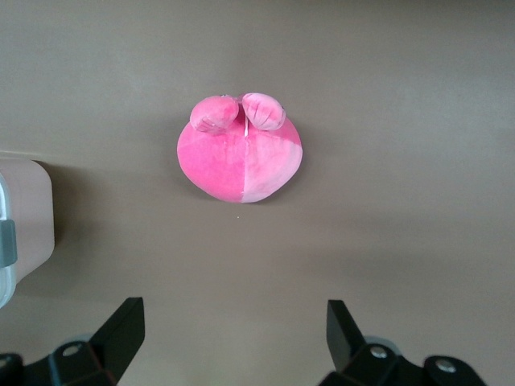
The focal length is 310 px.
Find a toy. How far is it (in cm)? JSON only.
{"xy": [240, 148], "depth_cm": 40.3}
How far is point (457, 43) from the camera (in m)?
0.51
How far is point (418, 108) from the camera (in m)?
0.53
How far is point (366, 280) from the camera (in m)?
0.59
